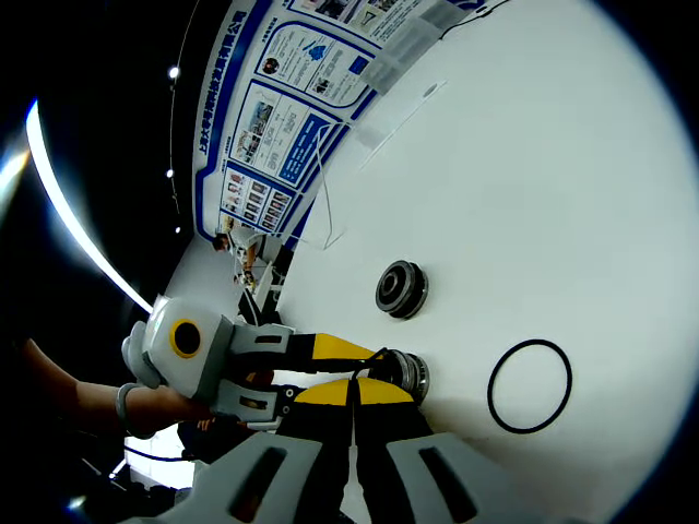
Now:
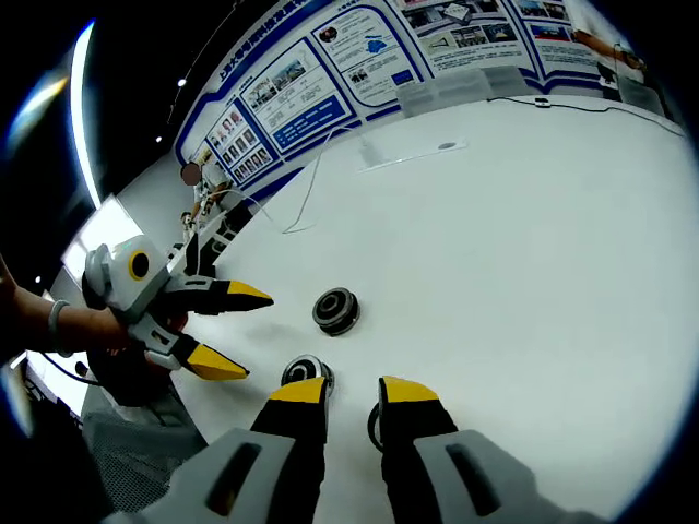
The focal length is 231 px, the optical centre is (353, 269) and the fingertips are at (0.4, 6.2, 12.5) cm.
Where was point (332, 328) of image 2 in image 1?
[403, 309]
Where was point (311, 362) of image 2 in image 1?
[393, 357]
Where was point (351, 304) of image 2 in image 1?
[413, 273]
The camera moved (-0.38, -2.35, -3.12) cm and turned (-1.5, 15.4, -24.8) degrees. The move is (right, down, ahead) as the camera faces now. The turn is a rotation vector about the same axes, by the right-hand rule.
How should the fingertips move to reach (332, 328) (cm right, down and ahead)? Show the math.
Match in image 1: (403, 309)
Lens distortion: small
Without the rotation = (403, 309) rotated by (1.5, -15.4, 24.8) degrees = (322, 306)
Shift in y = 306 - 328 = -22 px
Pixels from centre = 306 - 269 = 37 px
Depth = (focal length × move down - pixels from centre × move ahead) / shift = (231 × (-2.35) - 37 × (-3.12)) / (-22) = (-542.85 - (-115.44)) / (-22) = -427.41 / (-22) = 19.4 cm
Right of the camera = (x - centre x) × depth / focal length = (332 - 353) × 19.4 / 231 = -1.8 cm
Down from the camera = (y - centre y) × depth / focal length = (328 - 269) × 19.4 / 231 = 5.0 cm
From the fingertips = (right, down, depth) - fingertips = (-1.8, 5.0, 19.4) - (0.4, 6.2, 12.5) = (-2.2, -1.2, 6.9) cm
Between the fingers? no
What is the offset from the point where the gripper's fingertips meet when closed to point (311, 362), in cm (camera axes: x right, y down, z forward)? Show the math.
Match in image 1: (393, 357)
Lens distortion: too large to triangulate
Estimated depth ≈ 16.6 cm
Right of the camera ≈ -3.2 cm
Down from the camera ≈ 7.2 cm
From the fingertips = (right, down, depth) - fingertips = (-3.2, 7.2, 16.6) - (0.4, 6.2, 12.5) = (-3.6, 1.0, 4.1) cm
Between the fingers? no
